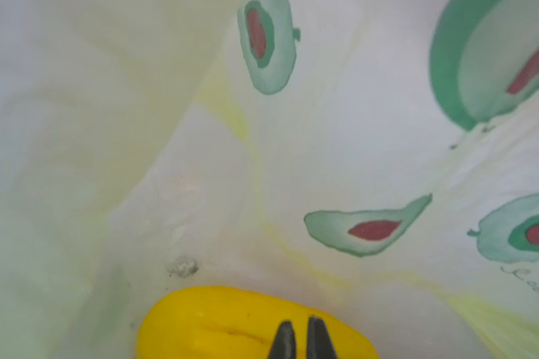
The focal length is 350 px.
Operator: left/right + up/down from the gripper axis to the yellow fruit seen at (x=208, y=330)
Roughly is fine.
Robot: left by 0.04 m / down by 0.06 m
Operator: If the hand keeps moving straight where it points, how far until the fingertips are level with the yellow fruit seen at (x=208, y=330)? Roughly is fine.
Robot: around 0.04 m
